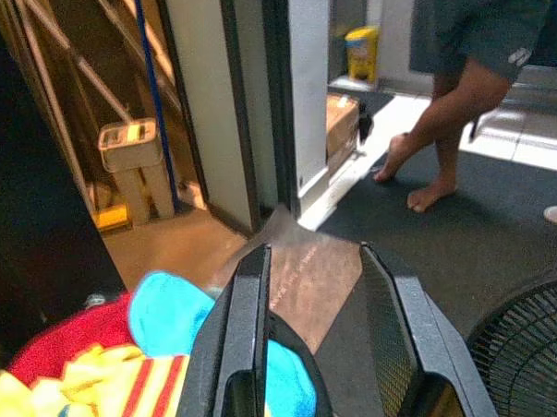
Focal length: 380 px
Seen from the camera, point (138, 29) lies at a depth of 120.6 cm.
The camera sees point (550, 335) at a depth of 33.8 cm.
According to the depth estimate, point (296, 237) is 116.2 cm from the camera.
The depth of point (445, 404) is 6.7 cm.
